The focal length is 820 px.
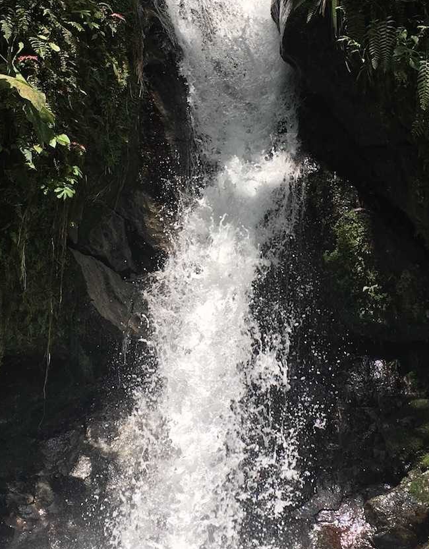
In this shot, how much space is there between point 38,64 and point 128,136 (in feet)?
3.69

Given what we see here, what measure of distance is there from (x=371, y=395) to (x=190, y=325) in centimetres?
156

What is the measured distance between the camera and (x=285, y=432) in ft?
21.3

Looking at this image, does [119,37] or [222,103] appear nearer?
[119,37]

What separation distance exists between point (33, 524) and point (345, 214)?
3483 millimetres

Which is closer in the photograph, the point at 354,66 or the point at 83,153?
the point at 83,153

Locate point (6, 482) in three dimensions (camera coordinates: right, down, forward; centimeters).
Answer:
(-153, 152, 618)

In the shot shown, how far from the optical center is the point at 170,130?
747cm

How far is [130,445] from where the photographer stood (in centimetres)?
629

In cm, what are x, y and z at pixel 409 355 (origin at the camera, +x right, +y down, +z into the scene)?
(159, 65, 680)

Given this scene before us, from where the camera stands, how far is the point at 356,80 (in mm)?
6489

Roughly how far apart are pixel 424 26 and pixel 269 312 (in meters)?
2.57

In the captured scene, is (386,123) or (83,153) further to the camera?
(386,123)

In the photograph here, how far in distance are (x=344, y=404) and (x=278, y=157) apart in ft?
7.84

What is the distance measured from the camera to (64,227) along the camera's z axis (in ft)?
17.9

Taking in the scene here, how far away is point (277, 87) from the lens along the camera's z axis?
26.7 ft

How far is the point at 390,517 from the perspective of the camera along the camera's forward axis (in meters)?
5.90

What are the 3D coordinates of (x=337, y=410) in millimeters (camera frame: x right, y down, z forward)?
(971, 1066, 6638)

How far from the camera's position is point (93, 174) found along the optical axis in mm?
5775

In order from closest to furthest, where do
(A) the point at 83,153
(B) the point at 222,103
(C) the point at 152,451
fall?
(A) the point at 83,153
(C) the point at 152,451
(B) the point at 222,103

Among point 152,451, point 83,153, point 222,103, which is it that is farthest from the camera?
point 222,103

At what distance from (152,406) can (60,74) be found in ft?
8.71

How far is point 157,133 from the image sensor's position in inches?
290
